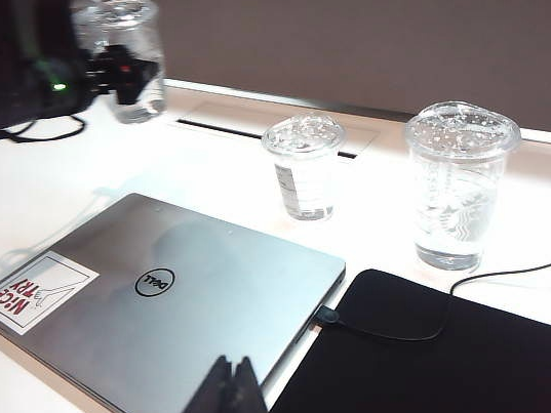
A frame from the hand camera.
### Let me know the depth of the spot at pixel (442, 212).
About 42.4cm.

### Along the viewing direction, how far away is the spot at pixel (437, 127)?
About 41.3cm.

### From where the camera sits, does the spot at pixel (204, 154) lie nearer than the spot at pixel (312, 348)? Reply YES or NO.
NO.

